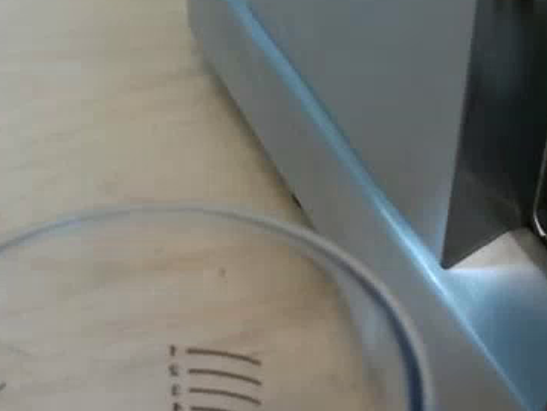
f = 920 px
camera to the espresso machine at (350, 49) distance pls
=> It's about 20.6 centimeters away.
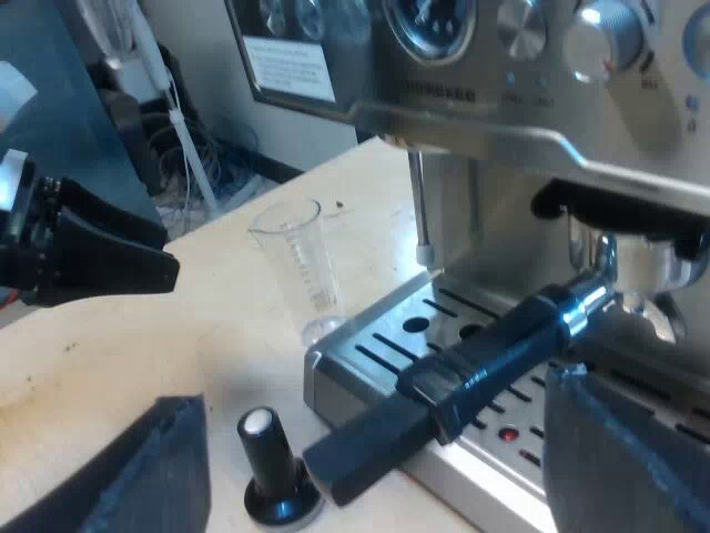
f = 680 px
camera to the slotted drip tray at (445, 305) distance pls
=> It's about 47.3 centimeters away.
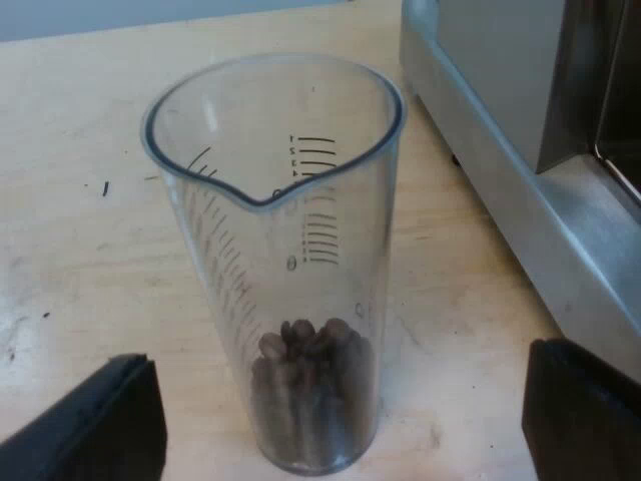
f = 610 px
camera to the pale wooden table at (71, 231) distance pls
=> It's about 27.6 centimeters away.
